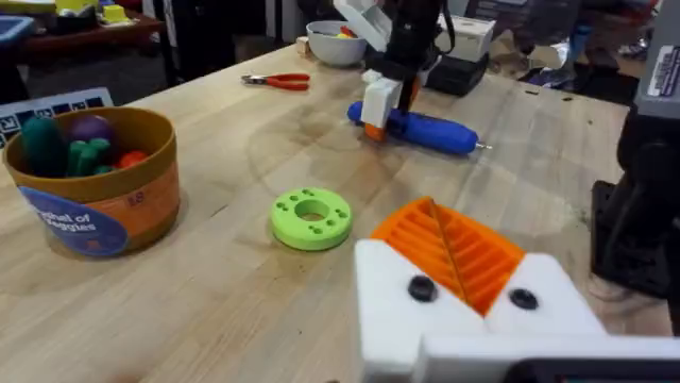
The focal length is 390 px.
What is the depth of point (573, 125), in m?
0.711
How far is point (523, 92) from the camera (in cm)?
83.6
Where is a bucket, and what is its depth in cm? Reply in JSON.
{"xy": [107, 212], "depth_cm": 33.5}
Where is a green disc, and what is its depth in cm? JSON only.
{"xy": [310, 217], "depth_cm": 43.7}
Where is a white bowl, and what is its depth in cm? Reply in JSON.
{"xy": [338, 51], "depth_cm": 82.5}
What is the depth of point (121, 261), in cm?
37.2
